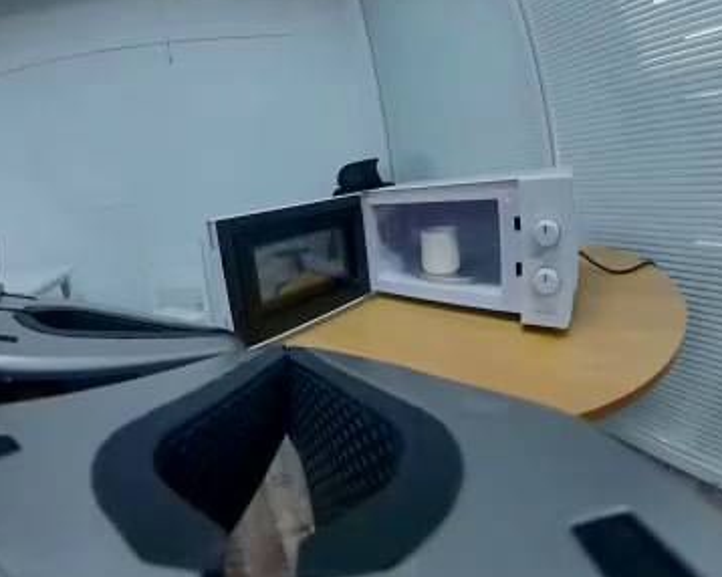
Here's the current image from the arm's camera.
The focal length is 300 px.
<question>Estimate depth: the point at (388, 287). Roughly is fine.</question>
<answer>30 in</answer>
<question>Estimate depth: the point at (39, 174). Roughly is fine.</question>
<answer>48 in</answer>
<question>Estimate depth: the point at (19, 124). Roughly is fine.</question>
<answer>41 in</answer>
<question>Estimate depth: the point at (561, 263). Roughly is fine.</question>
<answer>19 in</answer>
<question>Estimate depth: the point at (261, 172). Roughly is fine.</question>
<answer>76 in</answer>
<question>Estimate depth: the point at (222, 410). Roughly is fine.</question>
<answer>3 in</answer>
